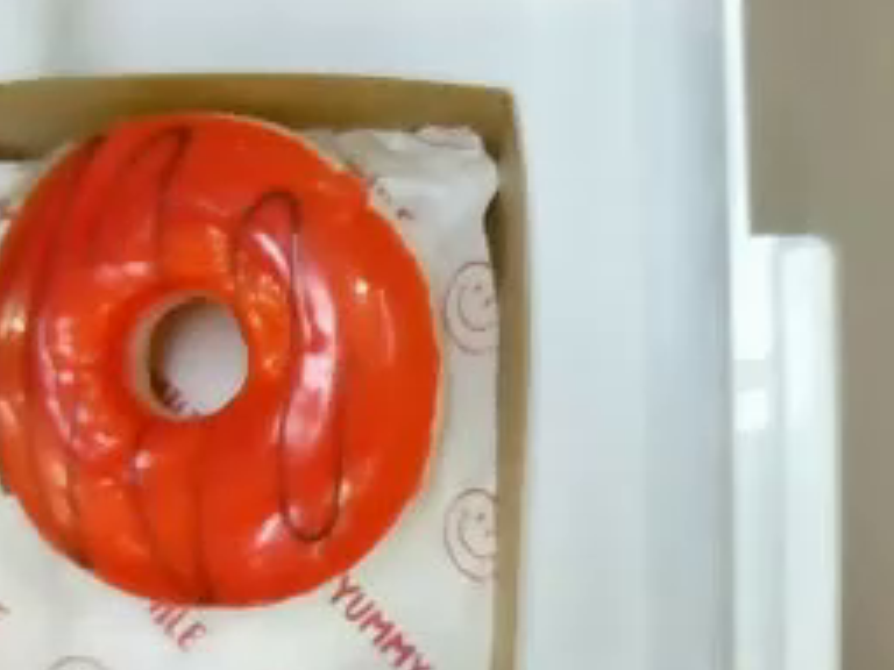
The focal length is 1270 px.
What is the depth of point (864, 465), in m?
0.251
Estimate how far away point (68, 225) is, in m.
0.219
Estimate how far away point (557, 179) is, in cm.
25.1
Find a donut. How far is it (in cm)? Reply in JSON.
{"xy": [242, 507], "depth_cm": 21.6}
